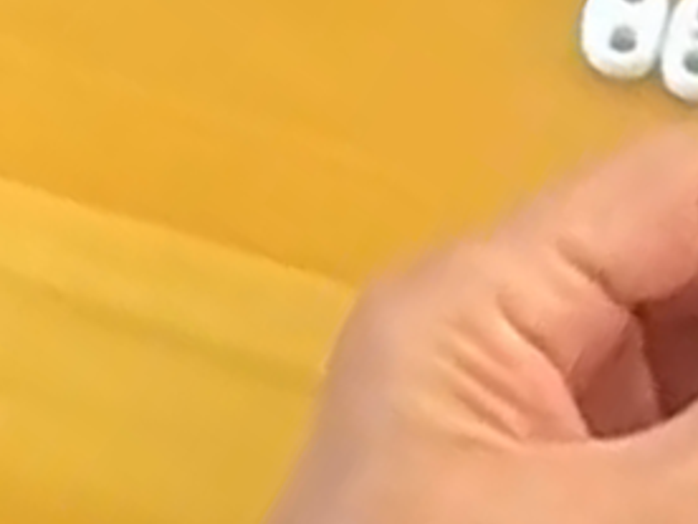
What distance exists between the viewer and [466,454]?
254 mm

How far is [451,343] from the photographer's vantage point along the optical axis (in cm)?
25.9

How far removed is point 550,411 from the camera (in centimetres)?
26.1

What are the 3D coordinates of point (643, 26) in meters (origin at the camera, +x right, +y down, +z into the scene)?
(0.055, -0.044, 0.363)

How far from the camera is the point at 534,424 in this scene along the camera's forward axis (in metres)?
0.260

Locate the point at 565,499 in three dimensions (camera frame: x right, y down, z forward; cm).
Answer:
(2.7, 3.0, 24.9)

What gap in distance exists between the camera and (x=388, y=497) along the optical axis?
0.834ft

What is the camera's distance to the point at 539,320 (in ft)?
0.861

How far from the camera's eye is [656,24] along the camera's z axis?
363 mm

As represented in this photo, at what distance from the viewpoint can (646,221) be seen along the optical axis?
264 millimetres

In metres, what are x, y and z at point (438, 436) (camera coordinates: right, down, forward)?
(0.012, 0.023, 0.255)

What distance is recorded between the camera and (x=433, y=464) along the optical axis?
25.4 cm
